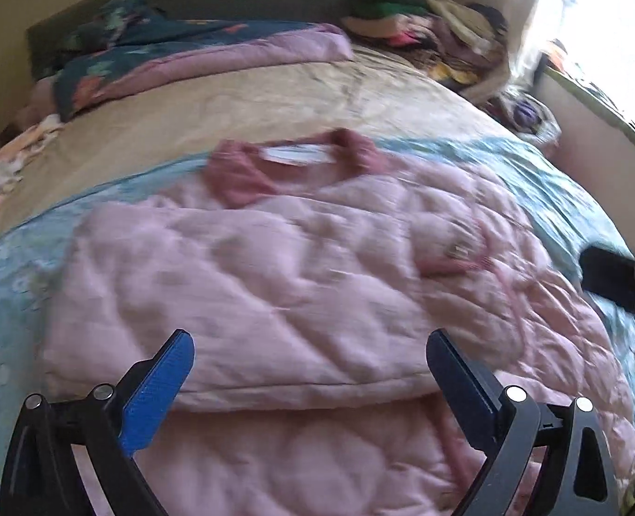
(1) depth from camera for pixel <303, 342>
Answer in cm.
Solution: Maybe 16.5 cm.
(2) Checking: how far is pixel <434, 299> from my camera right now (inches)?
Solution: Somewhere near 7.6 in.
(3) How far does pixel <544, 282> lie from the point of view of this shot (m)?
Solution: About 0.247 m from the camera.
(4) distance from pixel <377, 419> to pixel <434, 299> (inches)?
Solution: 3.7 in
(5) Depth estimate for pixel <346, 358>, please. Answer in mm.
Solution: 158 mm from the camera.
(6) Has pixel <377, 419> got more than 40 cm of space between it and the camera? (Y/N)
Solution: N.
